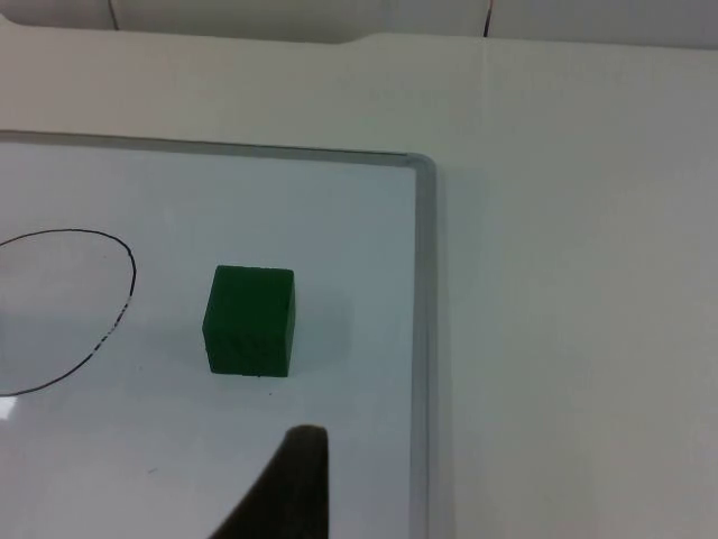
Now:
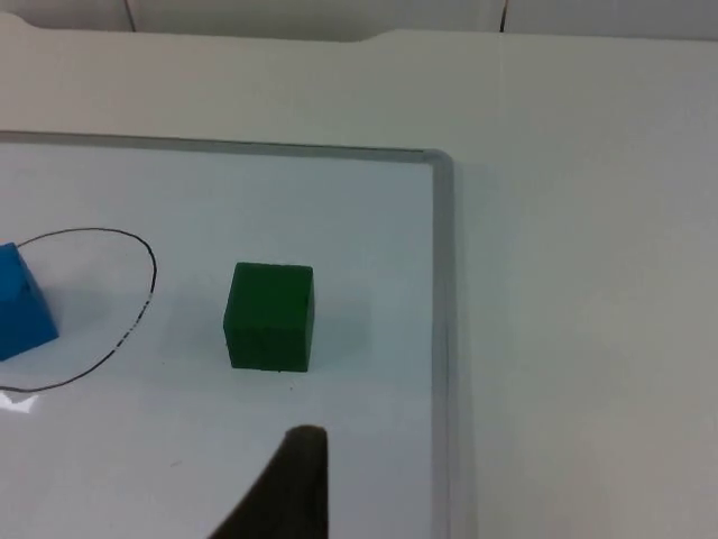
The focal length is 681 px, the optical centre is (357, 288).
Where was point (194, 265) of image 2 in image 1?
[174, 268]
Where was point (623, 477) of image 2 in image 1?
[603, 484]
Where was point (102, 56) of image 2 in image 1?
[83, 55]
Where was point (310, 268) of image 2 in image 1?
[291, 272]
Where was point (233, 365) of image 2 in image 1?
[213, 370]
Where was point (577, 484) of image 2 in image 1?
[557, 491]
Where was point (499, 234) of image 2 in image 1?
[482, 239]
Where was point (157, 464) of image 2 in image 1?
[134, 471]
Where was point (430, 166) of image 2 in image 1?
[413, 171]
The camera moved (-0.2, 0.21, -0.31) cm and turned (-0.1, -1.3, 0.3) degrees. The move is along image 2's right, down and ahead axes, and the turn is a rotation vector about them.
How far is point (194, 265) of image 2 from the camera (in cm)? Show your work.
Match in image 1: (174, 268)
Lens distortion: small
Corrected for the turn = (174, 268) rotated by (0.1, 1.3, -0.3) degrees = (190, 268)
Parallax in x = 190 - 194 = -4 px, too small to triangulate
Depth by eye ≈ 49.5 cm
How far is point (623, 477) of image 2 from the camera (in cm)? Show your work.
Match in image 1: (603, 484)
Lens distortion: small
Corrected for the turn = (603, 484) rotated by (0.1, 1.3, -0.3) degrees = (622, 483)
Parallax in y = 483 - 477 = 6 px, too small to triangulate
Depth by eye ≈ 39.1 cm
